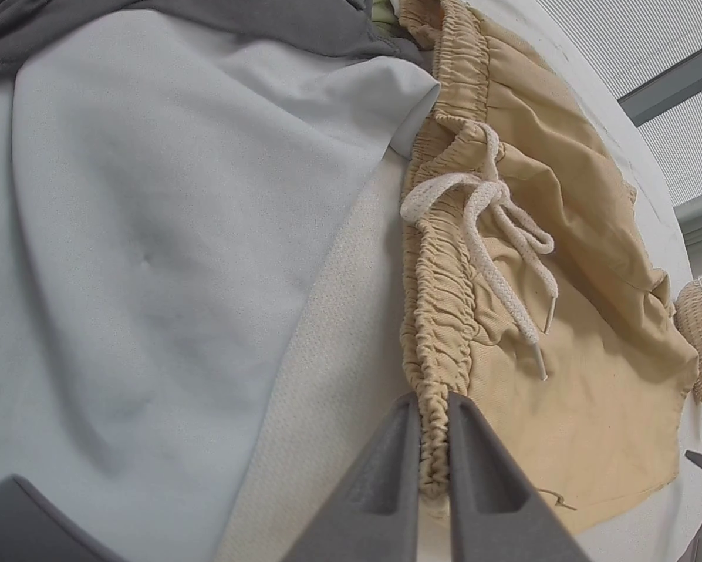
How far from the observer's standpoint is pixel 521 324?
11.4cm

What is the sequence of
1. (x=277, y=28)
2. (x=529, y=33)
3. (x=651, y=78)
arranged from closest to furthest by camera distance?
(x=277, y=28) < (x=529, y=33) < (x=651, y=78)

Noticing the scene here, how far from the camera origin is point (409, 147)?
15.0 cm

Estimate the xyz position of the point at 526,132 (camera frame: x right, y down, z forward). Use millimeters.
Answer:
(89, -77, 128)

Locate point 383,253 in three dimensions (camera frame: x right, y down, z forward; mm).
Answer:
(14, -12, 136)

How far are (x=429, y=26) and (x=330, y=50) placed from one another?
0.302 ft

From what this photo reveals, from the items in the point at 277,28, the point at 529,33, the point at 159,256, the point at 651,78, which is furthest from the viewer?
the point at 651,78

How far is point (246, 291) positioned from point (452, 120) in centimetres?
11.5

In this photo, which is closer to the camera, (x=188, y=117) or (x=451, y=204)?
(x=188, y=117)

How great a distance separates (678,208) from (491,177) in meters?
1.914

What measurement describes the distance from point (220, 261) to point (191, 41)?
78mm

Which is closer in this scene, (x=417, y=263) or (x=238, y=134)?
(x=238, y=134)

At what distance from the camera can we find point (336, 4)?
120mm

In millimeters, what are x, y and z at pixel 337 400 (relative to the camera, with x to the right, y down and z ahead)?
(-6, 43, 111)

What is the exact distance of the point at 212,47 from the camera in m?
0.091

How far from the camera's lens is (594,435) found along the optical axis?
157mm

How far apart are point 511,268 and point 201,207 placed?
0.442ft

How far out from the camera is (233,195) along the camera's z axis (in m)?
0.092

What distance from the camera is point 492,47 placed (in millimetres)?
128

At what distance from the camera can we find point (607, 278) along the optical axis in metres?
0.160

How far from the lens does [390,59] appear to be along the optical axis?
0.121 meters

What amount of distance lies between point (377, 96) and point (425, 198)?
2.10 inches

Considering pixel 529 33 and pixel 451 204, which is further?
pixel 529 33
